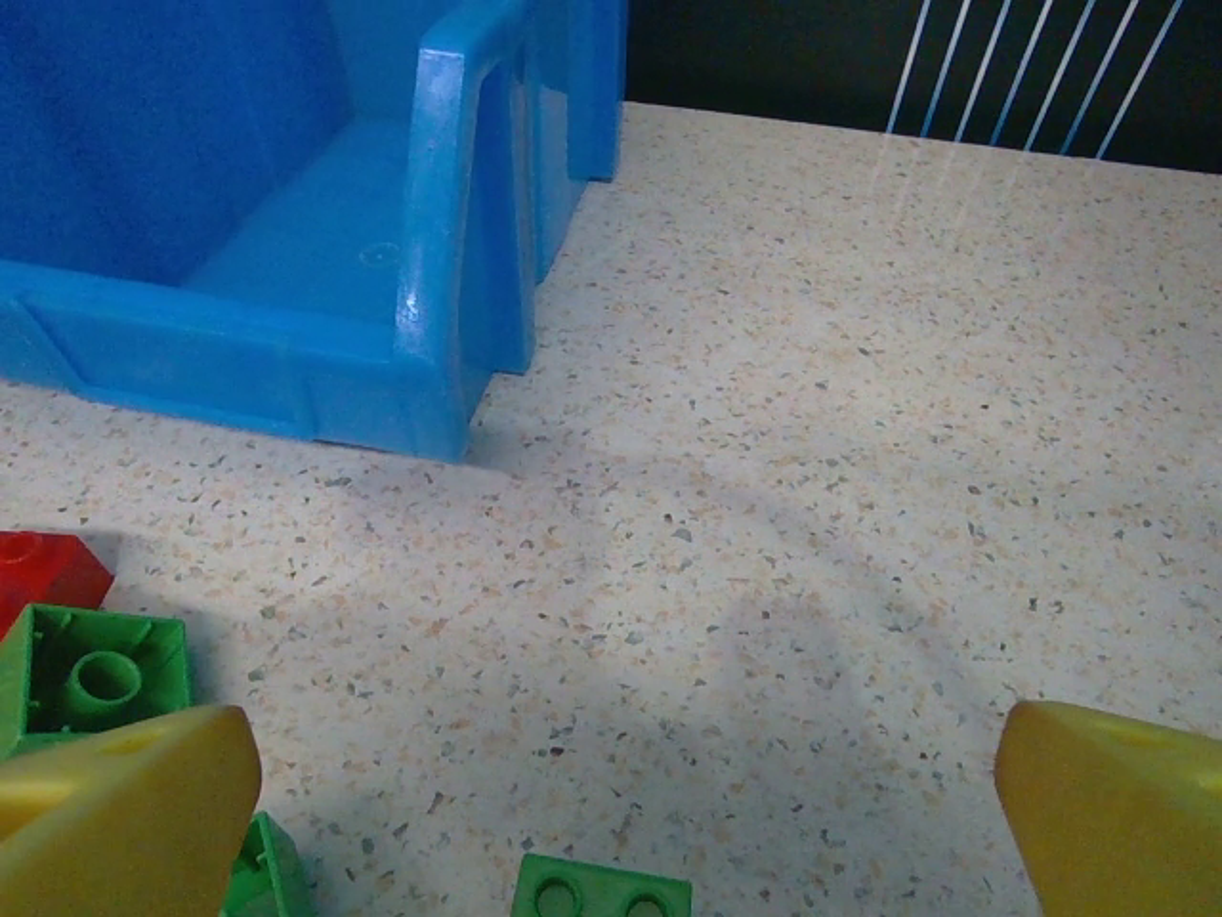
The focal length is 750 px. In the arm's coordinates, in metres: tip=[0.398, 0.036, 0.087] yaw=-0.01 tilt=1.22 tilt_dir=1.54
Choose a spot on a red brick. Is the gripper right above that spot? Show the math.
Red brick: at (39, 570)
Going straight down, the gripper lands at: (609, 873)
Error right in the image ≈ -0.134 m
Error up in the image ≈ 0.063 m
Image right, in the arm's axes = (cos(yaw), sin(yaw)) = (cos(-0.01), sin(-0.01)) = (1.000, -0.010)
Image up, in the arm's axes = (-sin(yaw), cos(yaw)) = (0.010, 1.000)
Move = error right * image right + error up * image up = -0.134 * (1.000, -0.010) + 0.063 * (0.010, 1.000) = (-0.133, 0.064) m
New position = tip + move = (0.398, 0.036) + (-0.133, 0.064) = (0.265, 0.100) m
Length of the move = sqrt((-0.133)^2 + 0.064^2) = 0.148 m
Lined up (within 0.02 m)? 0.148 >= 0.02, so no
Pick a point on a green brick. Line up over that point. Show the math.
Green brick: at (92, 673)
Going straight down, the gripper lands at: (609, 873)
Error right in the image ≈ -0.110 m
Error up in the image ≈ 0.038 m
Image right, in the arm's axes = (cos(yaw), sin(yaw)) = (cos(-0.01), sin(-0.01)) = (1.000, -0.010)
Image up, in the arm's axes = (-sin(yaw), cos(yaw)) = (0.010, 1.000)
Move = error right * image right + error up * image up = -0.110 * (1.000, -0.010) + 0.038 * (0.010, 1.000) = (-0.110, 0.039) m
New position = tip + move = (0.398, 0.036) + (-0.110, 0.039) = (0.288, 0.075) m
Length of the move = sqrt((-0.110)^2 + 0.039^2) = 0.117 m
Lined up already (within 0.02 m)? 0.117 >= 0.02, so no
